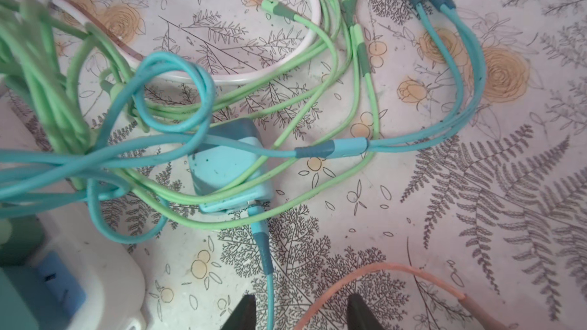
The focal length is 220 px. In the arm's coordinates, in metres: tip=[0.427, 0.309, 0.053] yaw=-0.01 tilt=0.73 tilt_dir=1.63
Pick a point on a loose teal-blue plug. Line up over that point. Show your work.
Loose teal-blue plug: at (229, 166)
Where the gripper would land: (306, 293)
Gap right in the picture ≈ -0.042 m
Gap up in the picture ≈ 0.066 m
Picture right, in the arm's axes = (cos(yaw), sin(yaw)) = (cos(-0.01), sin(-0.01)) = (1.000, -0.010)
Picture up, in the arm's axes = (-sin(yaw), cos(yaw)) = (0.010, 1.000)
Move = gap right × picture right + gap up × picture up = -0.042 × (1.000, -0.010) + 0.066 × (0.010, 1.000) = (-0.041, 0.066) m
Target = tip + move = (0.427, 0.309) + (-0.041, 0.066) = (0.386, 0.375) m
Distance to move = √((-0.041)² + 0.066²) = 0.078 m
Lined up before the move (within 0.02 m)? 0.078 ≥ 0.02, so no
